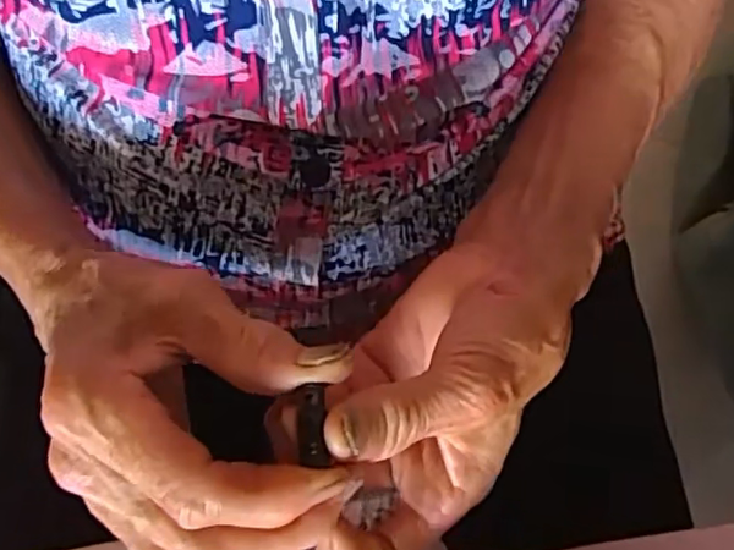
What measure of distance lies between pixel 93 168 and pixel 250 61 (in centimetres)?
10.6

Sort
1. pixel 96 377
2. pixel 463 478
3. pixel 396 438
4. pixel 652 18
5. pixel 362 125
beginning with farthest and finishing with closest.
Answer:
pixel 652 18 > pixel 362 125 > pixel 463 478 > pixel 396 438 > pixel 96 377

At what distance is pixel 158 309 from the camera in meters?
0.236

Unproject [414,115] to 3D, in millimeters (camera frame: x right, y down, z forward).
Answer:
(19, -65, 301)

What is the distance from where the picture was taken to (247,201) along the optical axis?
1.054 feet

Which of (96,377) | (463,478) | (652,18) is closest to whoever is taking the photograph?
(96,377)

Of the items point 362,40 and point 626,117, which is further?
point 626,117

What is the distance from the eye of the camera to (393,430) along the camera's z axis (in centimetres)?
23.2

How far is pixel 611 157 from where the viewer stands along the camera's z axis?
0.311 m

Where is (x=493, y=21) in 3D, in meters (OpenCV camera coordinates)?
(0.050, -0.100, 0.292)

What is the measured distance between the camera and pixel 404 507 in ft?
0.882

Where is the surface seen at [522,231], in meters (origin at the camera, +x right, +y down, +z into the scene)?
(0.060, -0.017, 0.284)

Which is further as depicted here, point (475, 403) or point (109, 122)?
point (109, 122)

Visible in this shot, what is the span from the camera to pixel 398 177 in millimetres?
324

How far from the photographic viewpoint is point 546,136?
1.032 ft

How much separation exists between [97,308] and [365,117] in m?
0.127

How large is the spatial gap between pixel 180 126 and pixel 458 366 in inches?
5.83

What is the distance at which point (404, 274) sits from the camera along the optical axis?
1.219ft

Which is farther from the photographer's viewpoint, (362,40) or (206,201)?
(206,201)

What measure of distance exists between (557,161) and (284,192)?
0.116 metres

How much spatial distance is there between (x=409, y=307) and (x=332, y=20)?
111 mm

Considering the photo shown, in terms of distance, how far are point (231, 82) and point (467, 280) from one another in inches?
4.66

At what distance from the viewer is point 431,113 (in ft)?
0.996
